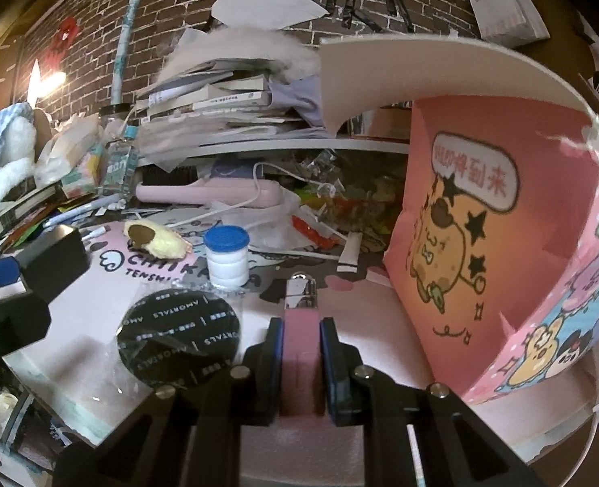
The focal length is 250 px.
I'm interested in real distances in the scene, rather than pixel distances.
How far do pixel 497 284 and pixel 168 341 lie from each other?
0.14 meters

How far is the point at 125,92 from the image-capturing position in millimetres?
553

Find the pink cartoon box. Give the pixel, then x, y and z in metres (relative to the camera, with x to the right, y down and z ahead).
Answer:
(484, 237), at (0.077, -0.004, 0.082)

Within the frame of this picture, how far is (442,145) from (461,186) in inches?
1.27

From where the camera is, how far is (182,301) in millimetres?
121

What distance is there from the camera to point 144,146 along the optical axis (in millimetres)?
308

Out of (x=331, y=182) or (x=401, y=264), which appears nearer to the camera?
(x=401, y=264)

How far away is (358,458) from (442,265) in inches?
3.99

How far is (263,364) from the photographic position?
8.0 centimetres

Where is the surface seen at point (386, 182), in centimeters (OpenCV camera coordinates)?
(12.9, -9.3, 34.6)

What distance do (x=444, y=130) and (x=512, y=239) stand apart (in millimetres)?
73

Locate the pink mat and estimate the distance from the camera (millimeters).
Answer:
[383, 330], 141 millimeters

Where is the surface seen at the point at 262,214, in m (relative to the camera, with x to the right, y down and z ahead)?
(-0.038, -0.030, 0.255)

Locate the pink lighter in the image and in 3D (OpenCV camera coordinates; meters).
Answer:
(300, 330), at (0.001, 0.040, 0.108)

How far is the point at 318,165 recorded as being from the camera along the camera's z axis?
0.28 meters

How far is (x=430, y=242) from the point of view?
4.88 inches

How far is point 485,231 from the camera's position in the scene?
0.269 ft

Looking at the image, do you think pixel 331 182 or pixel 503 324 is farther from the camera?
pixel 331 182

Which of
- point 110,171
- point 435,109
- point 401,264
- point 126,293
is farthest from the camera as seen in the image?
point 110,171

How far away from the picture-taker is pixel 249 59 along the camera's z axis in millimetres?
313
